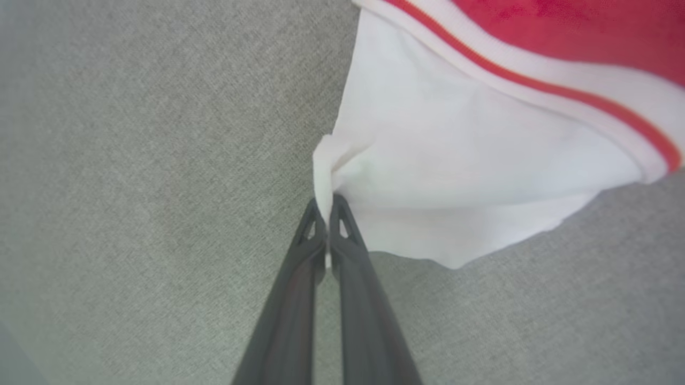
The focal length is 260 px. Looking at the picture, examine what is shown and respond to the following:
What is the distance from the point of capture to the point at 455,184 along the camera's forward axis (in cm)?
10.7

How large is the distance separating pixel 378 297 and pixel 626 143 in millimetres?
113

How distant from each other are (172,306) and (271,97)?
0.13 m

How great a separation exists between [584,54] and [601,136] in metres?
0.03

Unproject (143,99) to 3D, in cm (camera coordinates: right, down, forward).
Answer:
(-10.2, -4.4, 13.1)

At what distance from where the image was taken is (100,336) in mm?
165

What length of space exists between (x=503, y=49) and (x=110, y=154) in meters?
0.20

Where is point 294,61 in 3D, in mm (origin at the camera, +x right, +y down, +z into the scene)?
(-20, -53, 114)

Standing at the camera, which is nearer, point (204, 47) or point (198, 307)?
point (204, 47)

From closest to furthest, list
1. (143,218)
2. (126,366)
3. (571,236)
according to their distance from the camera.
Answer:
(571,236)
(143,218)
(126,366)

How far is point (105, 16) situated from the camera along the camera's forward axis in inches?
5.23

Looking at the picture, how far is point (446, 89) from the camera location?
0.342 ft

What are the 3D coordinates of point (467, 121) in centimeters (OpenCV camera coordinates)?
(5.1, -2.5, 10.4)

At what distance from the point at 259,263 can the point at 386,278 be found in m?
0.06

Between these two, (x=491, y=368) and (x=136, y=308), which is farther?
(x=136, y=308)

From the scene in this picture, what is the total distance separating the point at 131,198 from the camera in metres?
0.14

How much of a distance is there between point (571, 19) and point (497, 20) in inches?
1.05

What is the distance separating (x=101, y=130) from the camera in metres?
0.14

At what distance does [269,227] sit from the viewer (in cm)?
12.7

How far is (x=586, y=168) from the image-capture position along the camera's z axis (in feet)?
0.32

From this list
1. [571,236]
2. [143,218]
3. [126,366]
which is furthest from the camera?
[126,366]

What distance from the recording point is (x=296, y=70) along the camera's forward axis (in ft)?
0.37

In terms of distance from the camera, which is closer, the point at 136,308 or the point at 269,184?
the point at 269,184
